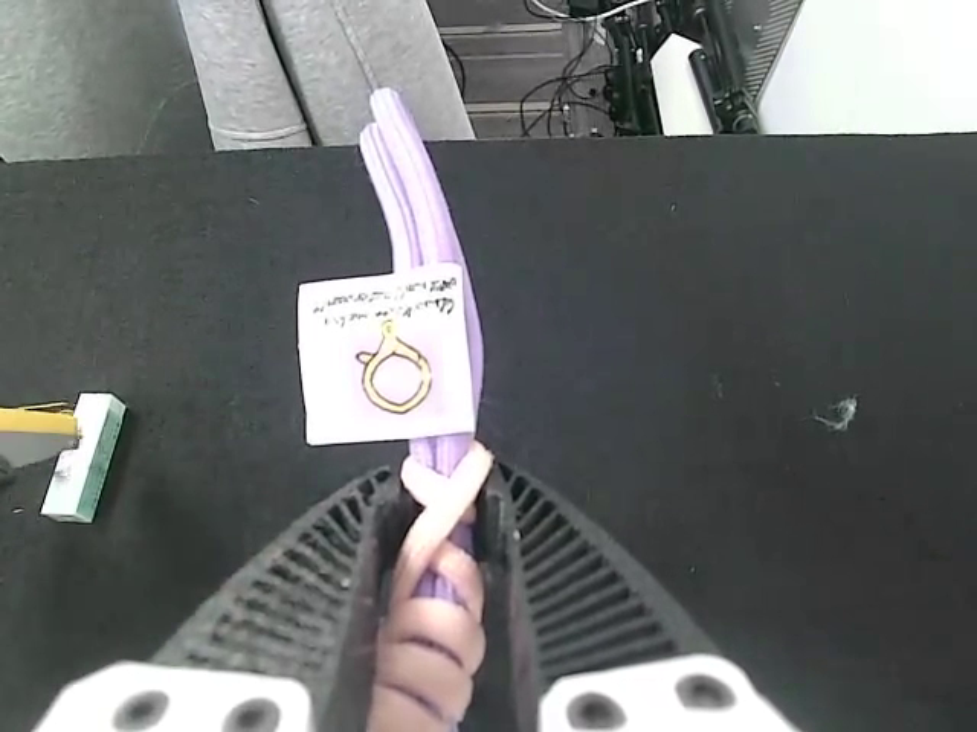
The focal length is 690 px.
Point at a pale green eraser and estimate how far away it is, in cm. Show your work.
Location: (72, 496)
Edge pixels: (64, 521), (107, 393)
Size in the image = √((107 − 64)² + (521 − 393)²) = 135 px
Physical size ≈ 6.2 cm
Depth = focal length × physical size ÷ size in the image = 690 × 6.2 ÷ 135 = 31.7 cm
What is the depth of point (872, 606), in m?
0.302
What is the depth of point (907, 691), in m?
0.289
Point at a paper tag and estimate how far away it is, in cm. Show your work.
Location: (385, 365)
Edge pixels: (299, 361), (467, 348)
Size in the image = √((467 − 299)² + (361 − 348)²) = 169 px
Physical size ≈ 3.3 cm
Depth = focal length × physical size ÷ size in the image = 690 × 3.3 ÷ 169 = 13.5 cm
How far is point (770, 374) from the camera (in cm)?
34.5
